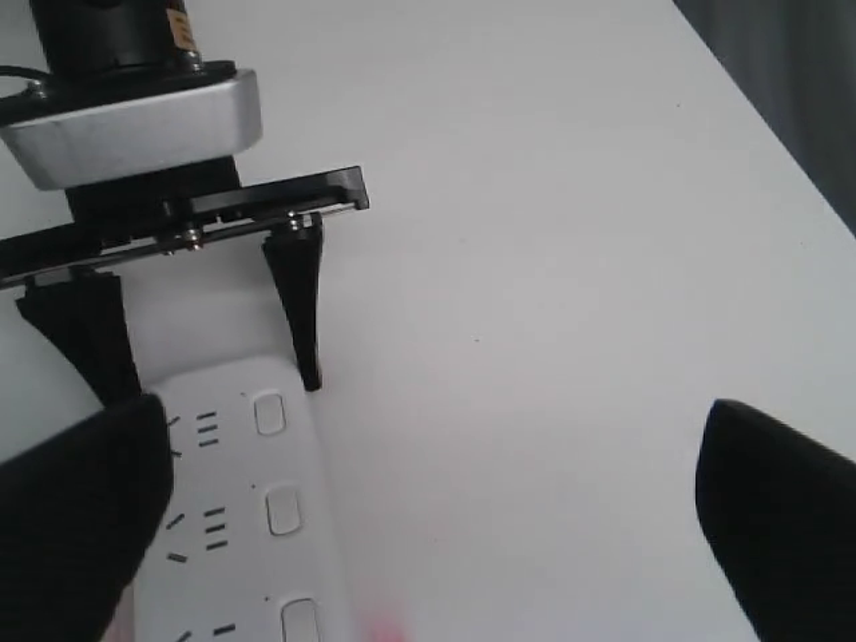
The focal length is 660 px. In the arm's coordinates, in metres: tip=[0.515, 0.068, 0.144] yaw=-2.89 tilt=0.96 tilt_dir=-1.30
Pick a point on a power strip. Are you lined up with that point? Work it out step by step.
Power strip: pixel (242, 565)
Spot straight below the gripper: (432, 629)
Gap right in the picture ≈ -0.070 m
Gap up in the picture ≈ 0.017 m
Picture right, in the arm's axes = (cos(yaw), sin(yaw)) = (cos(-2.89), sin(-2.89)) = (-0.969, -0.249)
Picture up, in the arm's axes = (-sin(yaw), cos(yaw)) = (0.249, -0.969)
Move = gap right × picture right + gap up × picture up = -0.070 × (-0.969, -0.249) + 0.017 × (0.249, -0.969) = (0.072, 0.001) m
New position = tip + move = (0.515, 0.068) + (0.072, 0.001) = (0.587, 0.069) m
Distance to move = √(0.072² + 0.001²) = 0.072 m
Lined up (within 0.02 m)? 0.072 ≥ 0.02, so no
